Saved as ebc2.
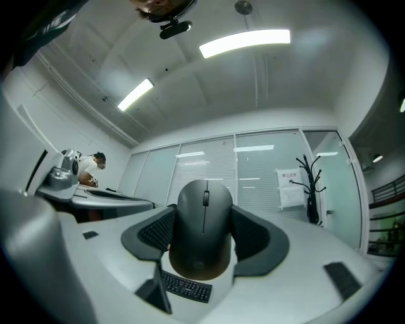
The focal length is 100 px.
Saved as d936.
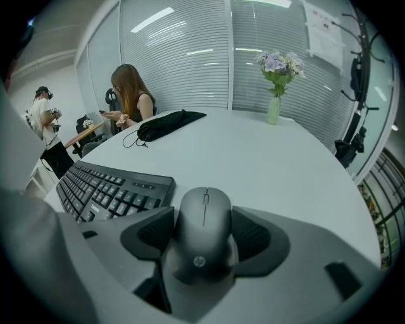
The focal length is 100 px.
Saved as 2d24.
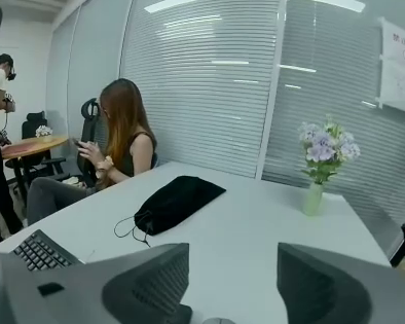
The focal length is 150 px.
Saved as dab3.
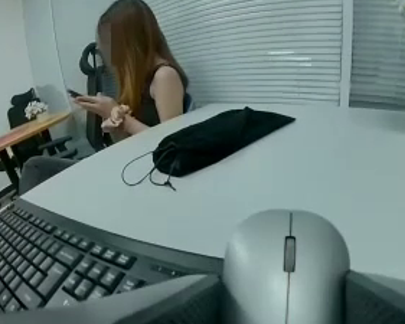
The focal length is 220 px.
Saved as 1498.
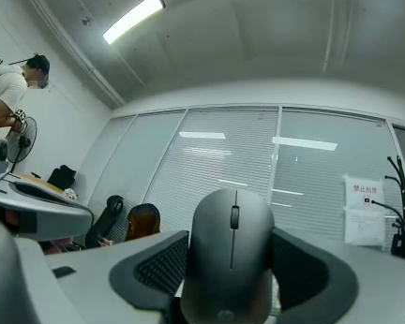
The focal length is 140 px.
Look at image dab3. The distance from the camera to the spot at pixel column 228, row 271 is 0.09 meters.
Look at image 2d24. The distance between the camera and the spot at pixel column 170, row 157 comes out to 0.99 meters.
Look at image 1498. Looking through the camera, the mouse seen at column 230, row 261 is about 0.07 meters away.
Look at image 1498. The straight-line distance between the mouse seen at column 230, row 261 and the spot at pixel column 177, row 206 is 1.09 meters.
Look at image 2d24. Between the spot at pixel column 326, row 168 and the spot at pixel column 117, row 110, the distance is 0.89 meters.
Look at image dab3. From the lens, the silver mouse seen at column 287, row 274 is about 0.08 meters away.
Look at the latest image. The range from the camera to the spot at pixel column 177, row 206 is 1.10 meters.
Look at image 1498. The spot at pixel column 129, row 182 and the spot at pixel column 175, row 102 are 1.14 meters apart.
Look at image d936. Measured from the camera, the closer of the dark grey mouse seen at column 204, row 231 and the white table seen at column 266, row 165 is the dark grey mouse.
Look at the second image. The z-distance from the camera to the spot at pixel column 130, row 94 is 0.50 meters.
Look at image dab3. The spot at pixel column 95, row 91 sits 1.14 meters from the camera.
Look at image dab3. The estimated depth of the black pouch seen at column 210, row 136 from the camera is 0.42 meters.
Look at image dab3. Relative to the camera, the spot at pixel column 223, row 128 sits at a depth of 0.46 meters.
